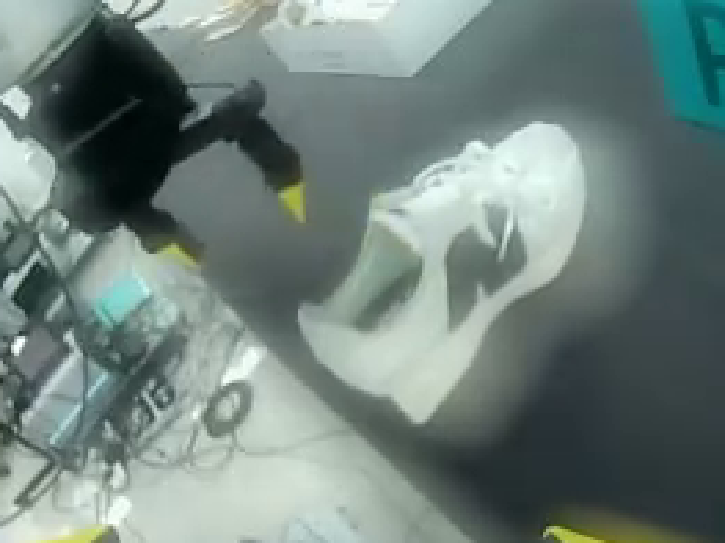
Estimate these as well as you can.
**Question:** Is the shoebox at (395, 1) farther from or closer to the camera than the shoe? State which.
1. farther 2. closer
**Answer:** 1

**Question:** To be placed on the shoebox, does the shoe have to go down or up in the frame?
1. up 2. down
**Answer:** 1

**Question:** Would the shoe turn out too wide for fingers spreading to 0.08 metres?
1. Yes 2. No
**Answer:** 1

